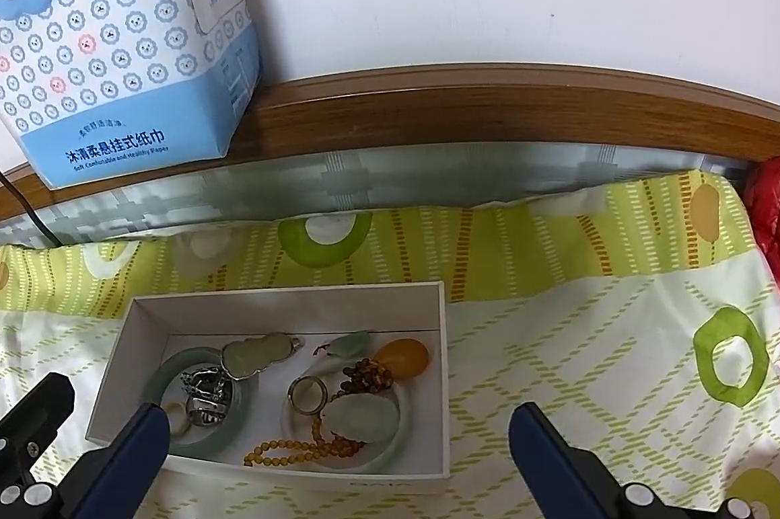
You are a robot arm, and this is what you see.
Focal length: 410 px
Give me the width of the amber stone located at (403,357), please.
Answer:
approximately 2.4 cm
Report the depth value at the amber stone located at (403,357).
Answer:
approximately 21.0 cm
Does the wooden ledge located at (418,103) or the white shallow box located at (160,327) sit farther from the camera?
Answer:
the white shallow box
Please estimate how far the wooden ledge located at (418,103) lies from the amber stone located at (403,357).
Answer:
approximately 13.9 cm
